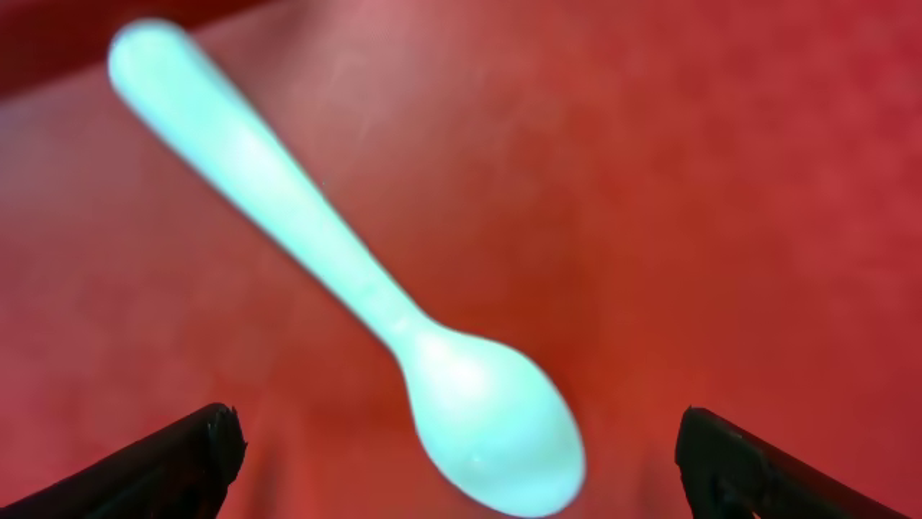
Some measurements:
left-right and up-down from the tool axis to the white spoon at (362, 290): 24 millimetres left / 14 millimetres up
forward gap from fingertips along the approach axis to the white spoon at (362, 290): 33 millimetres
